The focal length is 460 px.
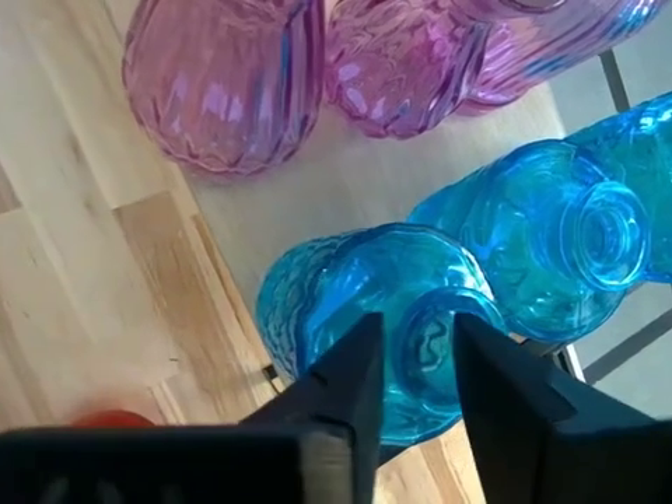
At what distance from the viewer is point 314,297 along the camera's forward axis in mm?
124

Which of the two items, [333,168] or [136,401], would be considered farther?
[136,401]

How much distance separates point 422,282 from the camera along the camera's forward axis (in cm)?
11.2

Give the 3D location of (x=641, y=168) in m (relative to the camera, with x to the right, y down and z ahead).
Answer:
(0.105, -0.029, 0.146)

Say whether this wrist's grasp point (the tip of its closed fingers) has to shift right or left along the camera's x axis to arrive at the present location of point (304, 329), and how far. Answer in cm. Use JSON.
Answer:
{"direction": "left", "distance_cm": 3.0}

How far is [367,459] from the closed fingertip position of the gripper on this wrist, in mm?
45

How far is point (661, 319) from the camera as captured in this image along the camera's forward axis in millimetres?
1606

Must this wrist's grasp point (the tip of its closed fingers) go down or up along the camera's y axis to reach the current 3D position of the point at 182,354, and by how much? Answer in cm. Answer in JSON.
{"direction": "down", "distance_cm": 5.2}

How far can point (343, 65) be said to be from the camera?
0.16 m

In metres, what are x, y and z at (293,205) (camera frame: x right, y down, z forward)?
(-0.018, -0.020, 0.200)

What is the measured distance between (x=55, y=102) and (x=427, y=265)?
294 mm

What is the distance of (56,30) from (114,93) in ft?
0.16

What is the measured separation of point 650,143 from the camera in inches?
5.75

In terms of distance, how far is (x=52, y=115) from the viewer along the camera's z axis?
0.30 m

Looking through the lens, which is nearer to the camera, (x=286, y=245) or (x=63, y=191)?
(x=286, y=245)

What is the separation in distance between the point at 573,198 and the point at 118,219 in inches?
11.08

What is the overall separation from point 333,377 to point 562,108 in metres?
1.67

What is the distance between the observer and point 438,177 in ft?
0.72

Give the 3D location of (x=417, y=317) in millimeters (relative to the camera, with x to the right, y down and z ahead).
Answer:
(20, 16, 108)

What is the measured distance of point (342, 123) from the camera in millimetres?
206

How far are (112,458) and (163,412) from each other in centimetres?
31.4

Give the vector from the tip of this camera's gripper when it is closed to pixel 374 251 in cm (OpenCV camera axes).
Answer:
(-1.1, -1.9, 1.3)

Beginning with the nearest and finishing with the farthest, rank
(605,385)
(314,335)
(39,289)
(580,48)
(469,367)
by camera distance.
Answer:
(469,367), (314,335), (580,48), (39,289), (605,385)

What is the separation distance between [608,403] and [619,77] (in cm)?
189.9

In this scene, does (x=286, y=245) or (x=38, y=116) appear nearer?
(x=286, y=245)

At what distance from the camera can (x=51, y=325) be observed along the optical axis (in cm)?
30.3

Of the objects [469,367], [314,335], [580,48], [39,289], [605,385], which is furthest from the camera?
[605,385]
